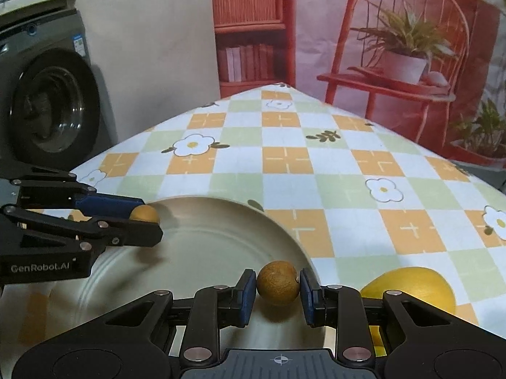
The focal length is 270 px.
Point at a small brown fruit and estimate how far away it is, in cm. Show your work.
Pixel: (277, 283)
Edge pixels: (278, 260), (278, 305)
Apparent size = 305 - 260 = 45 px
Physical size: about 2.4 cm
Depth = focal length * physical size / apparent size = 270 * 2.4 / 45 = 14.4 cm
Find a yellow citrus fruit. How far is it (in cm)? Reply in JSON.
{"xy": [424, 284], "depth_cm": 13.2}
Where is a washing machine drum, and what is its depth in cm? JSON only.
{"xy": [53, 120], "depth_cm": 78.1}
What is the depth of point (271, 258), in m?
0.194
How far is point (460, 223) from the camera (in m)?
0.238
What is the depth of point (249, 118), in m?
0.389
